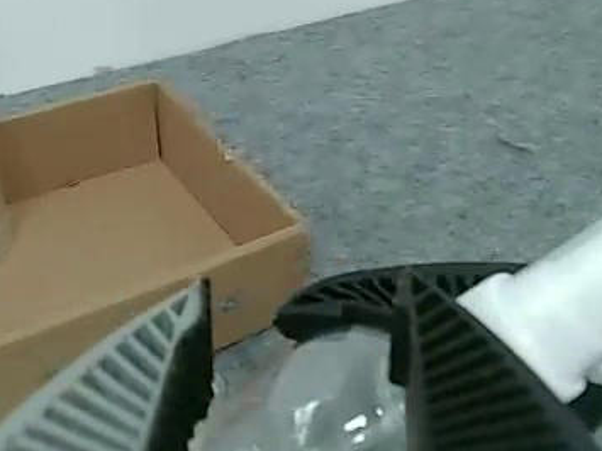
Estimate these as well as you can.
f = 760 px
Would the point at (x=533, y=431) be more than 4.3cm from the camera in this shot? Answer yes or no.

Yes

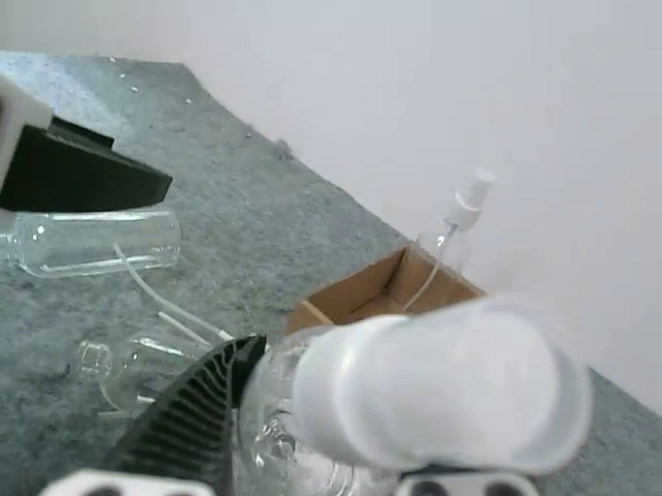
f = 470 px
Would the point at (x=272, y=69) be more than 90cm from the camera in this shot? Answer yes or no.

No

